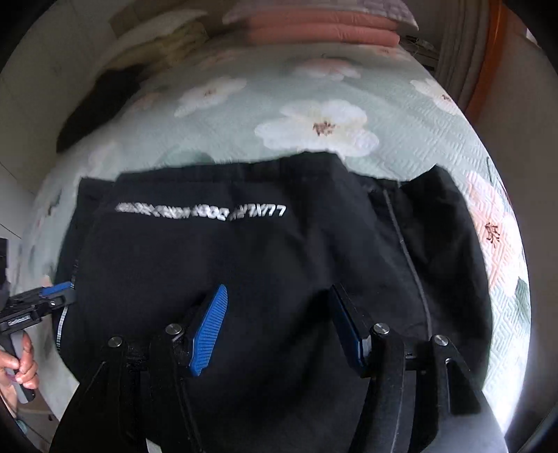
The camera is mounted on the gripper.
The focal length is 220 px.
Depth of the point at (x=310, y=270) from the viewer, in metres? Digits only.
0.132
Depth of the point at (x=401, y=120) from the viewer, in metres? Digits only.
0.300
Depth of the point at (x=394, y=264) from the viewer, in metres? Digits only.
0.138
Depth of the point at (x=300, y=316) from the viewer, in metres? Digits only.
0.121
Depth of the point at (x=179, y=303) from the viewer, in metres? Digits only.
0.126
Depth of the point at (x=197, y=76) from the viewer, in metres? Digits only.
0.532
